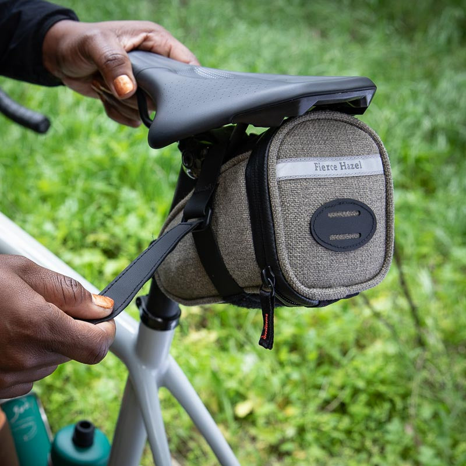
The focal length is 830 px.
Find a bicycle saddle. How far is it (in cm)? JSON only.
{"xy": [235, 96], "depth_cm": 52.6}
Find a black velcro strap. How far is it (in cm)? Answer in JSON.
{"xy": [206, 233], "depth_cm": 56.7}
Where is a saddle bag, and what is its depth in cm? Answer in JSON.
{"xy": [286, 219], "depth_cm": 52.2}
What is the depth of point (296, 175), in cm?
52.4
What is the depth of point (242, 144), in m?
0.572
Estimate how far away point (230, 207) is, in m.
0.550
